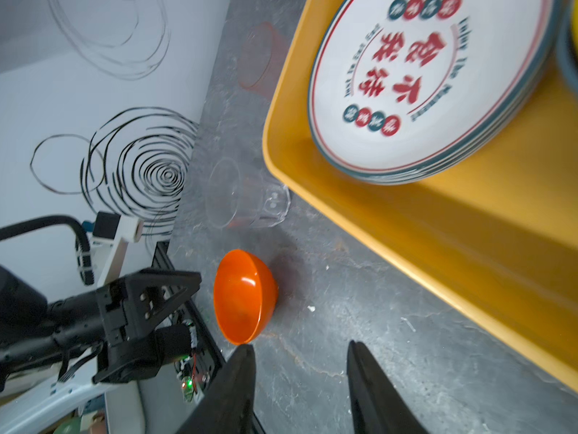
viewer distance to point (180, 249) (millimetres): 601
the blue-grey bowl near (575, 89) depth from viewpoint (millimetres): 126
point (496, 289) distance from viewpoint (millimetres): 160
point (284, 247) vs point (344, 18) nearer: point (344, 18)
camera-to-point (289, 84) distance (millimetres): 273
